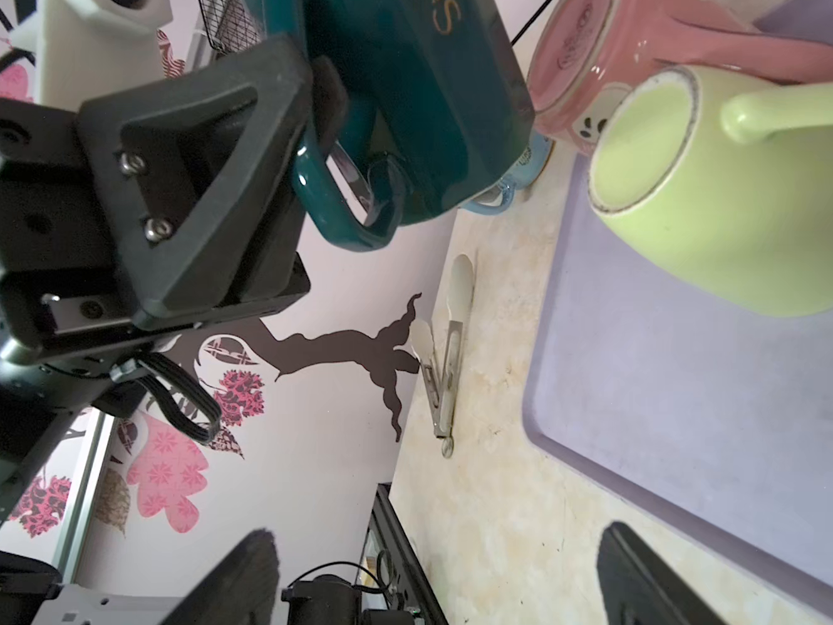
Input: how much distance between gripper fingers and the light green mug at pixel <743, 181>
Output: Looks like 6 inches.
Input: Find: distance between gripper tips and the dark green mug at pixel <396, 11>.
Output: 6 inches.
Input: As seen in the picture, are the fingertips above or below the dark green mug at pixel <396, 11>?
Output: In the picture, the fingertips are below the dark green mug at pixel <396, 11>.
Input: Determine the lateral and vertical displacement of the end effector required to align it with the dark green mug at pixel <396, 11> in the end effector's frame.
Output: Move the gripper 1 inch to the left and 4 inches up.
